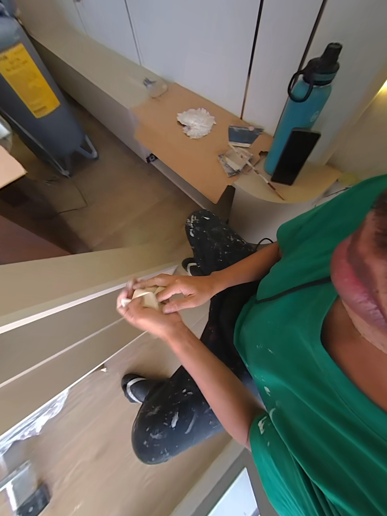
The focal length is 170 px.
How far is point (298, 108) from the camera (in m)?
0.453
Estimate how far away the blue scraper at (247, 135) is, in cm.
68.6
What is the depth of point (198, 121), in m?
0.696
